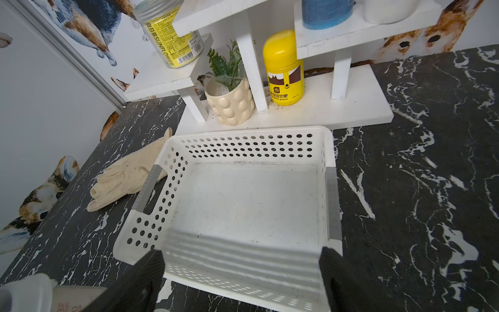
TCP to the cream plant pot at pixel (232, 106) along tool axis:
0.308 m
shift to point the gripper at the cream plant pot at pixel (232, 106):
0.022 m left and 0.015 m up
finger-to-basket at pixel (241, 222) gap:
0.208 m
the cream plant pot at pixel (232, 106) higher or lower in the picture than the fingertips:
higher
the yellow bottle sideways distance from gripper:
0.072 m right
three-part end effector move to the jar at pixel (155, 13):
0.133 m left, 0.152 m up and 0.261 m forward
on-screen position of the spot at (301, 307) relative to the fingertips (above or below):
below
